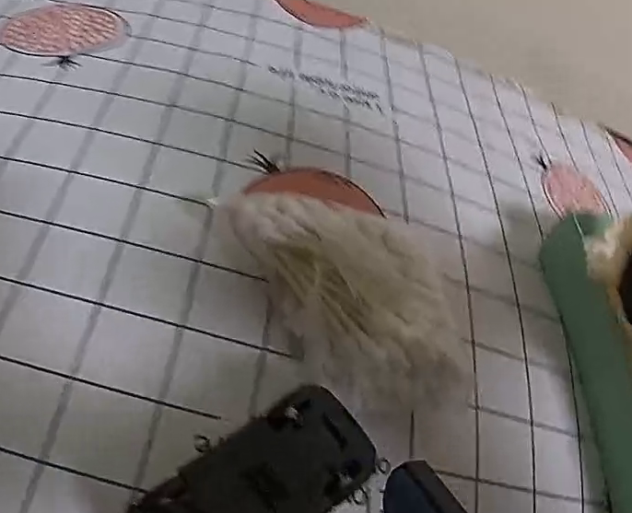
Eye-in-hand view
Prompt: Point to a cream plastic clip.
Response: No cream plastic clip in this image.

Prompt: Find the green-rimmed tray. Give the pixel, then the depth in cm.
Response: (611,403), 22cm

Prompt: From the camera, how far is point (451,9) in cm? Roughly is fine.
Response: 43

